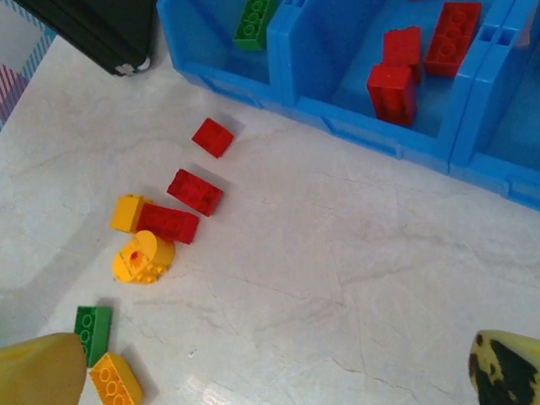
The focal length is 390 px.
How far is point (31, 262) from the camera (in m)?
0.520
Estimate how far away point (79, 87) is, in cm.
58.7
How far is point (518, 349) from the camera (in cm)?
7.7
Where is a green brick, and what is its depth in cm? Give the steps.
Location: (91, 320)
Endpoints: (92, 306), (92, 365)
Span in the image = 365 - 306 = 59 px
Actual span ≈ 6.1 cm
Distance from the camera = focal length × actual span / span in the image = 390 × 6.1 / 59 = 40.3 cm
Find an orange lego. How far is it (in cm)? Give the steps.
Location: (113, 380)
Endpoints: (98, 395), (135, 377)
Span in the image = √((135 - 98)² + (395 - 377)²) = 41 px
Actual span ≈ 4.0 cm
Distance from the camera = focal length × actual span / span in the image = 390 × 4.0 / 41 = 38.0 cm
